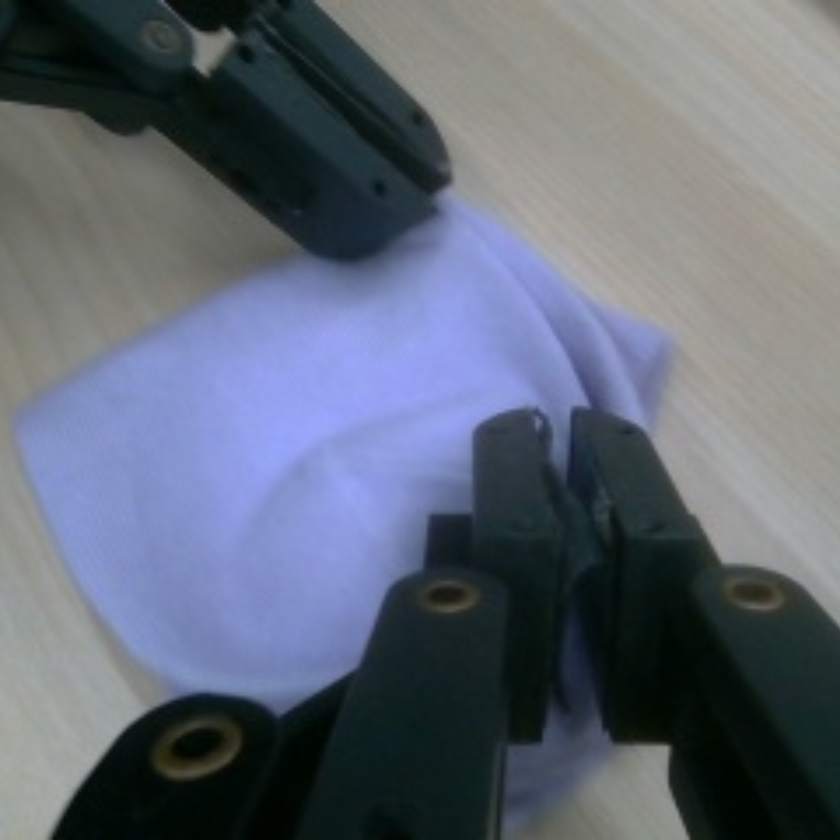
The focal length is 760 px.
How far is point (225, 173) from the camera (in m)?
0.124
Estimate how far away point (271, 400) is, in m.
0.117
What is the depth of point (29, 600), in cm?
12.4
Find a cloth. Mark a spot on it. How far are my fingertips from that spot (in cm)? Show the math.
Where the fingertips would meet: at (541, 464), depth ≈ 11.2 cm
Cloth: at (250, 453), depth ≈ 11.3 cm
Ahead = object depth - fingertip depth = 11.3 - 11.2 = 0.1 cm
Right of the fingertips ≈ -4.3 cm
Down from the fingertips ≈ -0.2 cm
Straight-line distance = sqrt(ahead^2 + right^2 + down^2) = sqrt(0.1^2 + (-4.3)^2 + (-0.2)^2) = 4.3 cm
